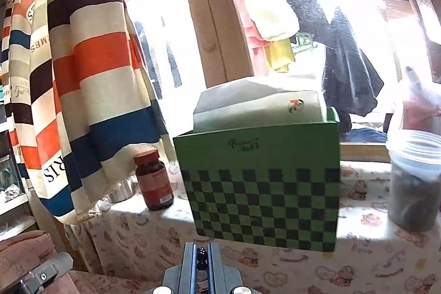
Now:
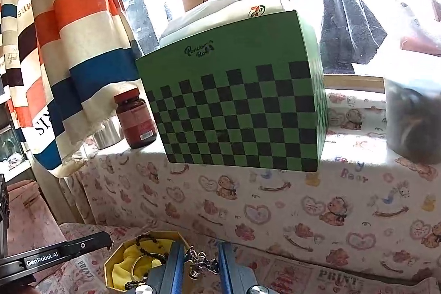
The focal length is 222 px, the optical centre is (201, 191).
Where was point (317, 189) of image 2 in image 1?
[331, 261]
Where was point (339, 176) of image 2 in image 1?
[350, 250]
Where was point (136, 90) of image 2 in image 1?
[156, 152]
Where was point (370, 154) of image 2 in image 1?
[375, 230]
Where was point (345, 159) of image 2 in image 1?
[355, 236]
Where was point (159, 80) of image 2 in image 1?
[198, 164]
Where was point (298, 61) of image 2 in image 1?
[332, 168]
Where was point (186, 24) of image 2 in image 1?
[222, 105]
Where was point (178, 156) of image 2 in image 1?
[208, 231]
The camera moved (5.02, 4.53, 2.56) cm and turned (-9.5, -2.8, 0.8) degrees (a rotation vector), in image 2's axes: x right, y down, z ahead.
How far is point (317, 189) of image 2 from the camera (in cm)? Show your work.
Same point in image 1: (331, 261)
Lens distortion: too large to triangulate
Estimated depth ≈ 20.0 cm
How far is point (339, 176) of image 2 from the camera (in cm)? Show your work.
Same point in image 1: (350, 250)
Lens distortion: too large to triangulate
Estimated depth ≈ 18.0 cm
